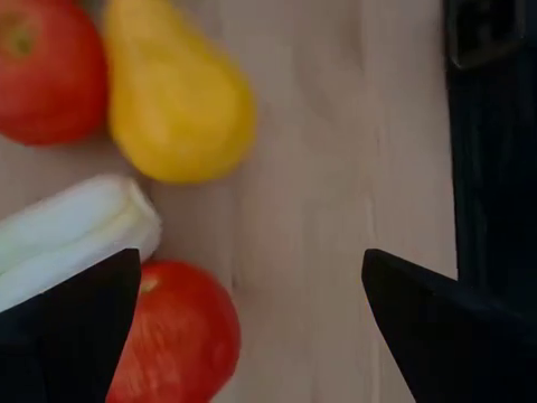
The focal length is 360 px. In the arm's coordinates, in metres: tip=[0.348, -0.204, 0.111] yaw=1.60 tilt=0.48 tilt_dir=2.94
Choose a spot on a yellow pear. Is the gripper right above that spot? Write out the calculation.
Yellow pear: pixel (182, 111)
Going straight down, the gripper lands at: (218, 257)
Error right in the picture ≈ -0.023 m
Error up in the picture ≈ 0.066 m
Picture right, in the arm's axes = (cos(yaw), sin(yaw)) = (cos(1.60), sin(1.60)) = (-0.029, 1.000)
Picture up, in the arm's axes = (-sin(yaw), cos(yaw)) = (-1.000, -0.029)
Move = error right × picture right + error up × picture up = -0.023 × (-0.029, 1.000) + 0.066 × (-1.000, -0.029) = (-0.065, -0.025) m
New position = tip + move = (0.348, -0.204) + (-0.065, -0.025) = (0.283, -0.229) m
Length of the move = √((-0.065)² + (-0.025)²) = 0.070 m
Lined up (within 0.02 m)? 0.070 ≥ 0.02, so no
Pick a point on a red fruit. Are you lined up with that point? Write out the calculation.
Red fruit: pixel (21, 45)
Going straight down, the gripper lands at: (218, 257)
Error right in the picture ≈ -0.092 m
Error up in the picture ≈ 0.093 m
Picture right, in the arm's axes = (cos(yaw), sin(yaw)) = (cos(1.60), sin(1.60)) = (-0.029, 1.000)
Picture up, in the arm's axes = (-sin(yaw), cos(yaw)) = (-1.000, -0.029)
Move = error right × picture right + error up × picture up = -0.092 × (-0.029, 1.000) + 0.093 × (-1.000, -0.029) = (-0.090, -0.095) m
New position = tip + move = (0.348, -0.204) + (-0.090, -0.095) = (0.258, -0.299) m
Length of the move = √((-0.090)² + (-0.095)²) = 0.131 m
Lined up (within 0.02 m)? 0.131 ≥ 0.02, so no
